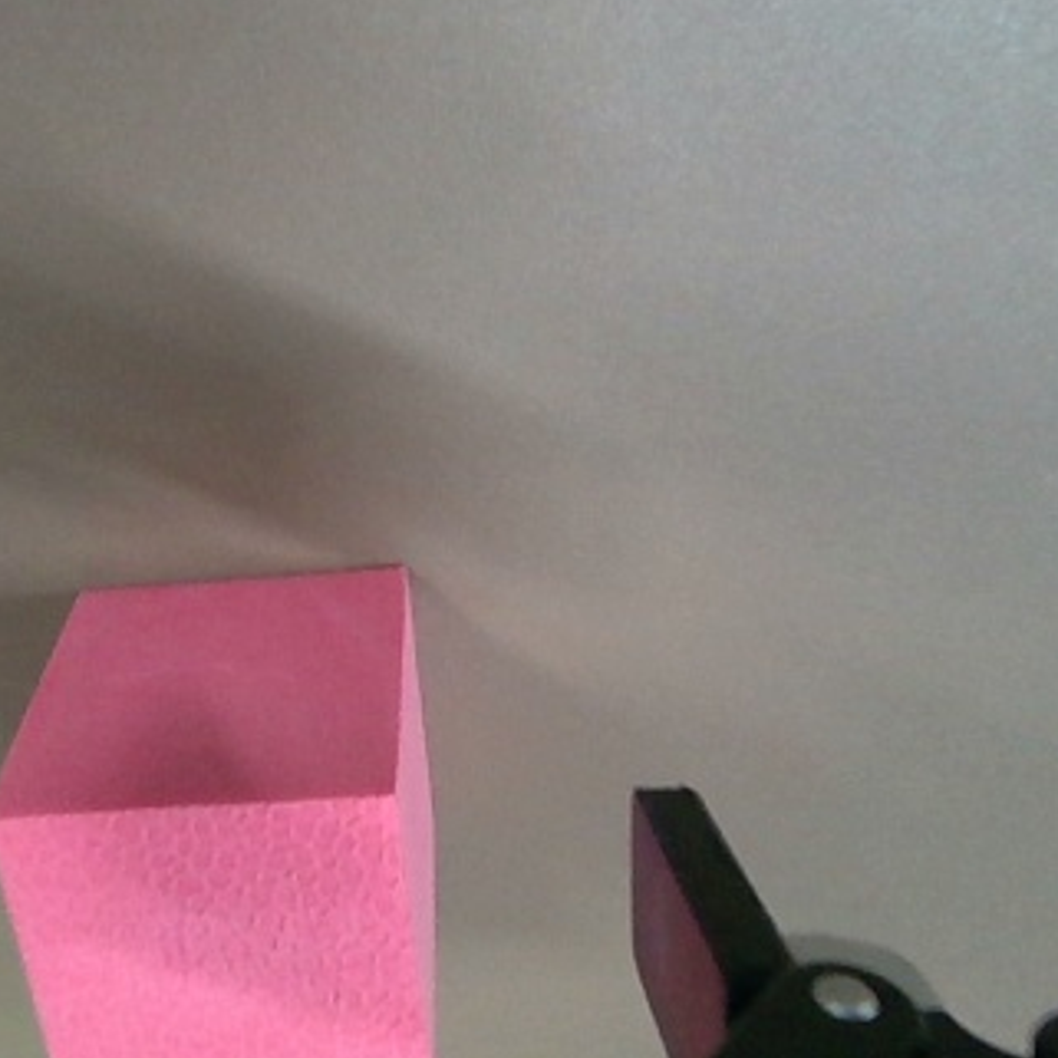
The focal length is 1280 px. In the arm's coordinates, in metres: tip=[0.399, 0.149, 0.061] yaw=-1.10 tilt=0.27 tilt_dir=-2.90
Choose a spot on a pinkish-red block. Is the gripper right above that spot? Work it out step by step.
Pinkish-red block: at (209, 819)
Spot straight below the gripper: (302, 542)
Error right in the image ≈ -0.008 m
Error up in the image ≈ -0.008 m
Image right, in the arm's axes = (cos(yaw), sin(yaw)) = (cos(-1.10), sin(-1.10)) = (0.454, -0.891)
Image up, in the arm's axes = (-sin(yaw), cos(yaw)) = (0.891, 0.454)
Move = error right · image right + error up · image up = -0.008 · (0.454, -0.891) + (-0.008) · (0.891, 0.454) = (-0.011, 0.003) m
Target = tip + move = (0.399, 0.149) + (-0.011, 0.003) = (0.388, 0.152) m
Length of the move = √((-0.011)² + 0.003²) = 0.011 m
Lined up (within 0.02 m)? 0.011 < 0.02, so yes
